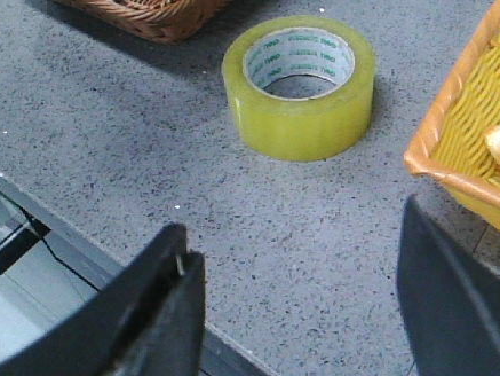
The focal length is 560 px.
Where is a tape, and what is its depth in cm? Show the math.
Pixel: (298, 130)
Edges: (225, 88), (372, 88)
Size in the image = 372 - 225 = 147 px
True size ~ 10.2 cm
Distance = focal length * true size / size in the image = 560 * 10.2 / 147 = 38.9 cm
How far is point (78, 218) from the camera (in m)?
0.380
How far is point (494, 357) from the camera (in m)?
0.067
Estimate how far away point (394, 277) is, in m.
0.338
